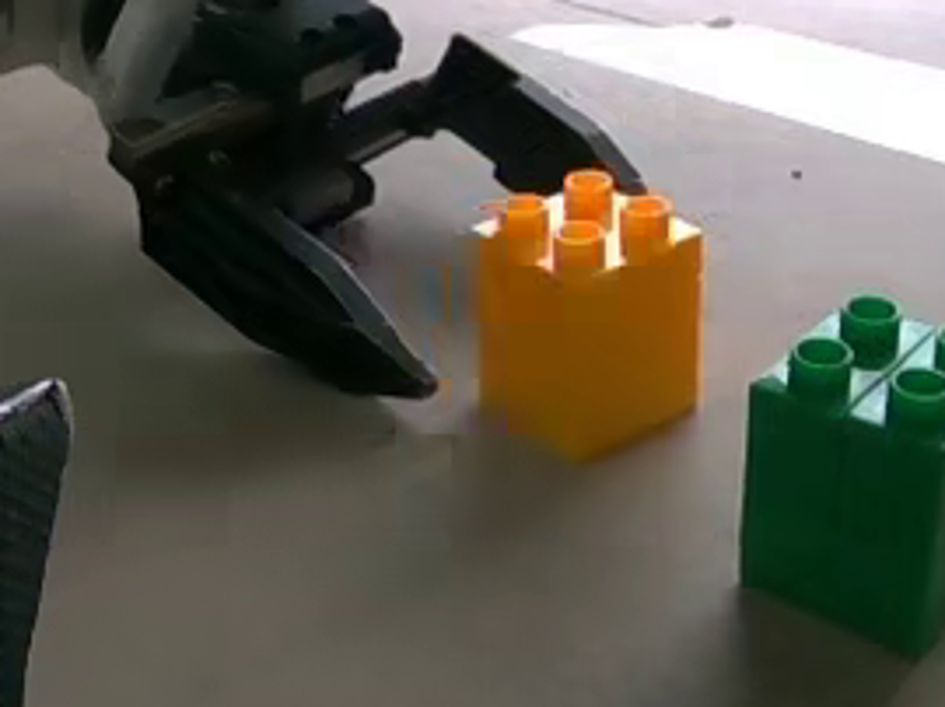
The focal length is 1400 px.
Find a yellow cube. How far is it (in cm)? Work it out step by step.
Pixel: (586, 274)
Edges: (589, 173), (589, 456)
Size in pixels = 456 - 173 = 283 px
Actual size ≈ 5.2 cm
Distance from the camera = focal length × actual size / size in pixels = 1400 × 5.2 / 283 = 25.7 cm
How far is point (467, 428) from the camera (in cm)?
26.4
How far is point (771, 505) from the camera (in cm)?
21.0
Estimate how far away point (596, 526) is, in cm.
23.7
